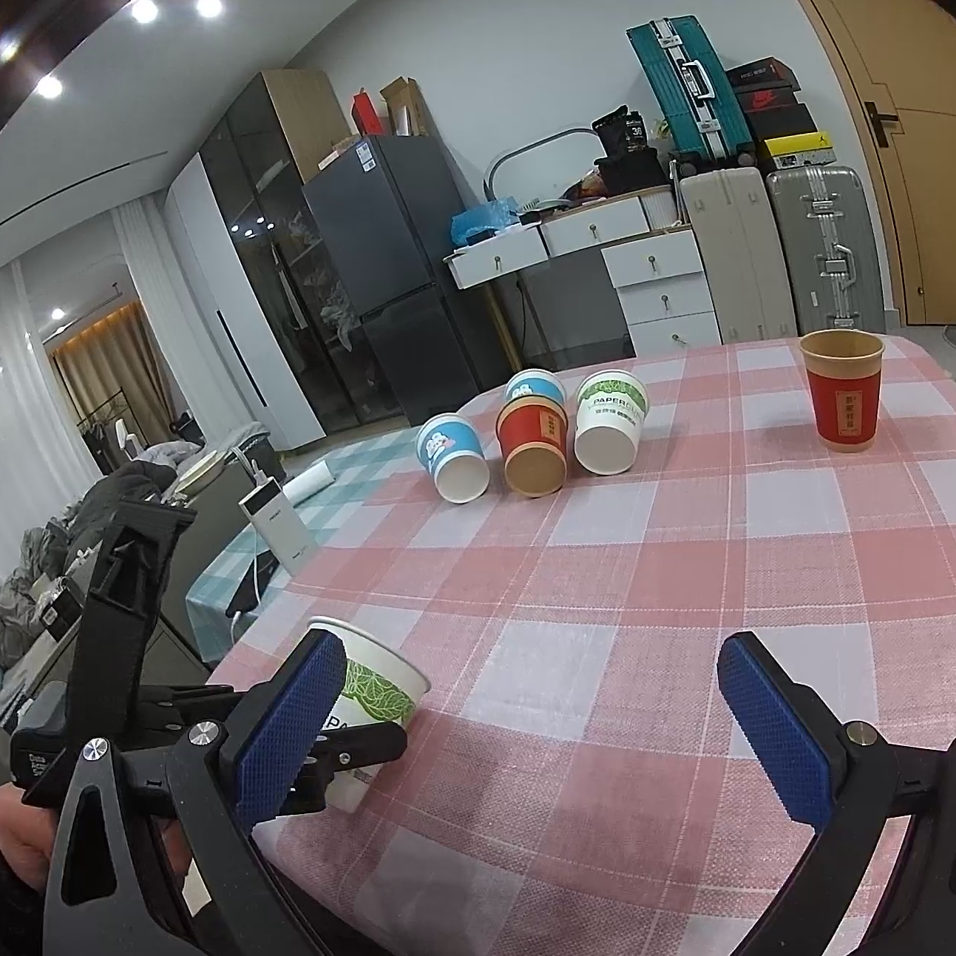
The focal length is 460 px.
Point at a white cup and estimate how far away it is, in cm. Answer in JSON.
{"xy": [611, 398], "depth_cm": 38.8}
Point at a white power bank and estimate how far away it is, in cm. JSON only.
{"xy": [270, 512], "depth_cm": 65.3}
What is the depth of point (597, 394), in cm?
39.4
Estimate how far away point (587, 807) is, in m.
0.177
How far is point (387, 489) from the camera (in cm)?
53.4
